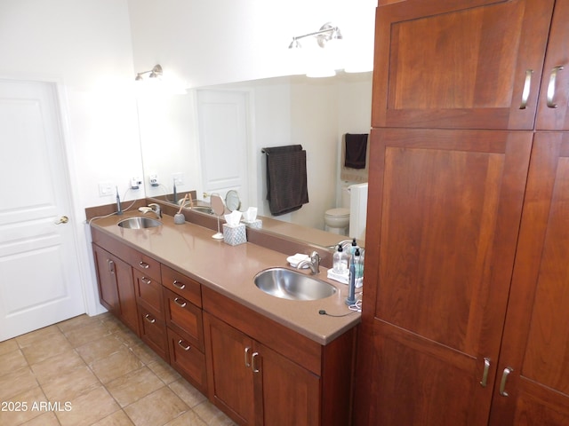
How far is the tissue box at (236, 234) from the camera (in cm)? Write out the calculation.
Edge pixels: (222, 234), (246, 234)
Physical size: about 16.0 cm
Size in the image = 246 - 222 = 24 px
Focal length: about 360 px
Distance from the camera = focal length * physical size / size in the image = 360 * 16.0 / 24 = 240.0 cm
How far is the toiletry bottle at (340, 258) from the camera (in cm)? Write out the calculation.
Edge pixels: (341, 243), (339, 273)
Physical size: about 15.8 cm
Size in the image = sqrt((341 - 339)^2 + (273 - 243)^2) = 30 px
Distance from the camera = focal length * physical size / size in the image = 360 * 15.8 / 30 = 189.6 cm
